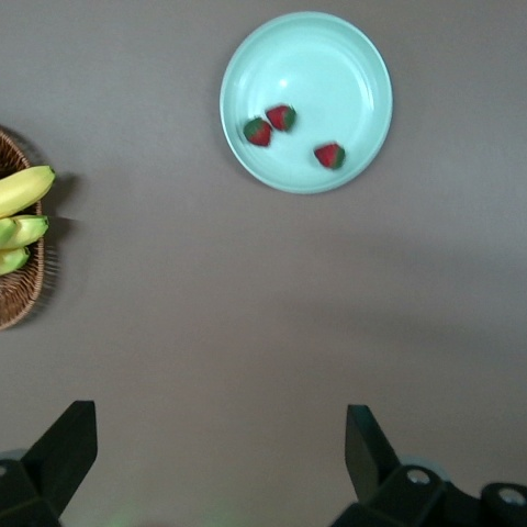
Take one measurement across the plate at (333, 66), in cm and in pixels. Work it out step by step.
Actual size ≈ 20.1 cm
Opposite edges: (220, 103), (392, 103)
Size in pixels = 392 - 220 = 172 px
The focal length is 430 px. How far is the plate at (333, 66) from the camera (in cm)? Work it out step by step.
Distance from the camera = focal length × actual size / size in pixels = 430 × 20.1 / 172 = 50.2 cm
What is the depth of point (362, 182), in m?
0.536
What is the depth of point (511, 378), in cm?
58.4
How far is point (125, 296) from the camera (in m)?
0.581
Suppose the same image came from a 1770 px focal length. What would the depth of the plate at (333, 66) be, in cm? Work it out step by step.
Distance from the camera = focal length × actual size / size in pixels = 1770 × 20.1 / 172 = 206.8 cm
